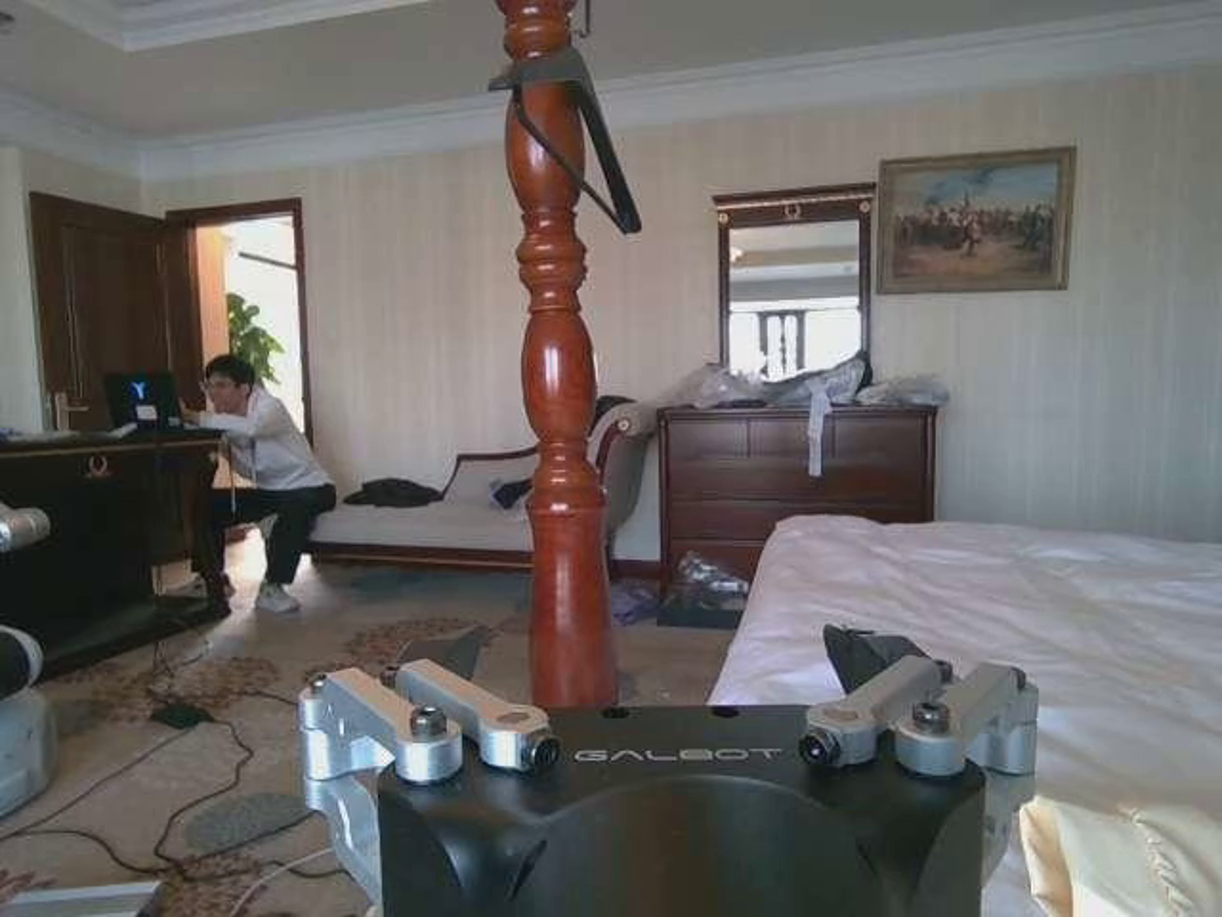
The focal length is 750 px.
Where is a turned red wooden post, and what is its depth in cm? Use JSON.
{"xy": [569, 619], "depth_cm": 79.4}
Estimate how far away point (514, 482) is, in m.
3.787
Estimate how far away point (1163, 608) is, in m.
1.079
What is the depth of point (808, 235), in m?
3.563
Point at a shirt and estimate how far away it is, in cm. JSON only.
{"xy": [270, 449], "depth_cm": 351.4}
